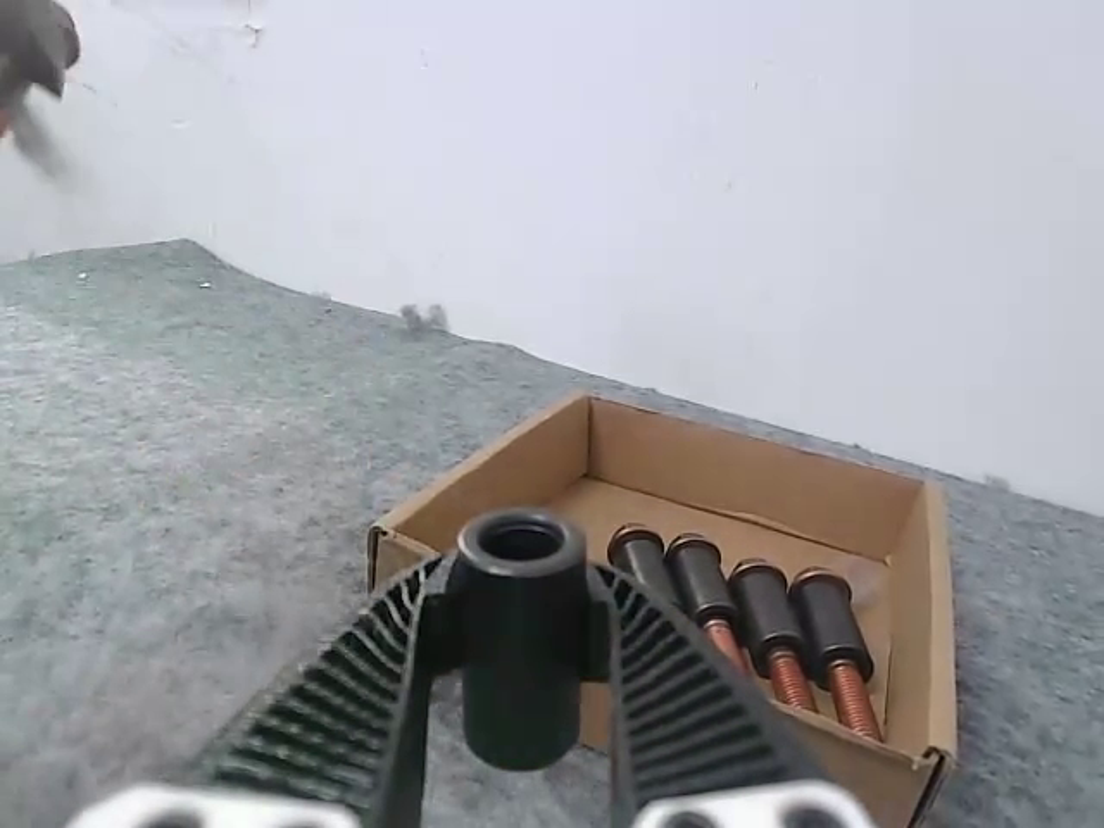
Ranking the black sleeve and the box by depth, the farther comes out as the box.
Tip to tip, the black sleeve measures about 4 centimetres.
Edge to edge, the black sleeve spans 2 centimetres.
